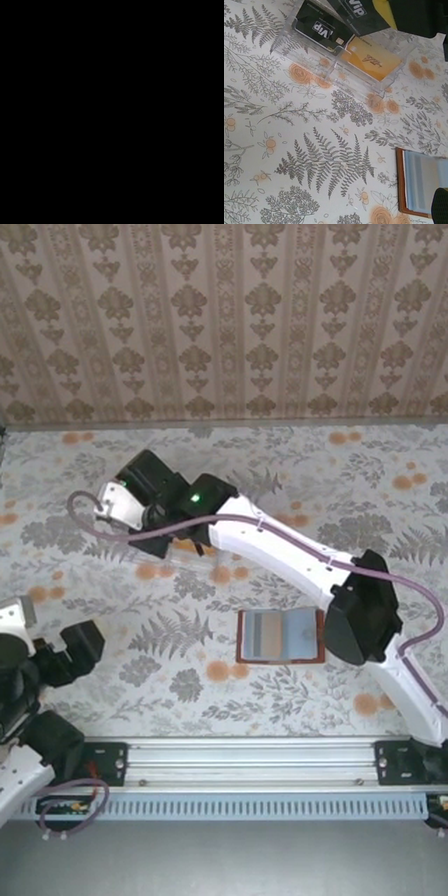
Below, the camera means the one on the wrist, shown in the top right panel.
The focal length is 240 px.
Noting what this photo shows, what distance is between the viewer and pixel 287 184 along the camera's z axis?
297 mm

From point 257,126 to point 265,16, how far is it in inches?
7.78

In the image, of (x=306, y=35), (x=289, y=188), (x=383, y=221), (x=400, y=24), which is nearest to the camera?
(x=400, y=24)

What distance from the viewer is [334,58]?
1.330 ft

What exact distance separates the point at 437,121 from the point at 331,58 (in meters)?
0.26

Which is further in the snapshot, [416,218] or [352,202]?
[416,218]

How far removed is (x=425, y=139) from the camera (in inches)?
18.47

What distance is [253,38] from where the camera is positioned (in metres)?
0.36

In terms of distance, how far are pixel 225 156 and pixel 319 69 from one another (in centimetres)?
20.9

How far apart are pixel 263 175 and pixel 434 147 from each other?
13.13 inches

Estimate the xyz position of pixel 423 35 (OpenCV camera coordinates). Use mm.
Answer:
(82, -72, 234)

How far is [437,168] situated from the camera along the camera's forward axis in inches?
16.83

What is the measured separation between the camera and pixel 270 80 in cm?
34.4

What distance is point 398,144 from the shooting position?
42.7cm

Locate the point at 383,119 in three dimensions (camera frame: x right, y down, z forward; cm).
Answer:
(8.3, 1.4, 43.3)

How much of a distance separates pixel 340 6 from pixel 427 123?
1.024 ft

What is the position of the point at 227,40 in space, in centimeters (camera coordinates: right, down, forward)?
(-15.9, -10.5, 33.3)

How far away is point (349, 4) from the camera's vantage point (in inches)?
10.84

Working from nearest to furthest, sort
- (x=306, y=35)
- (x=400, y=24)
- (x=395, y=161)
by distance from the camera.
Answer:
(x=400, y=24) → (x=306, y=35) → (x=395, y=161)

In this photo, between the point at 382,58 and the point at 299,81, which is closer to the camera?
the point at 299,81

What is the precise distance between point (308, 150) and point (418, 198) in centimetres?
19.6

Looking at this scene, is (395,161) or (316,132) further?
(395,161)

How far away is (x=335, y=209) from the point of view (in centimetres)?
31.8
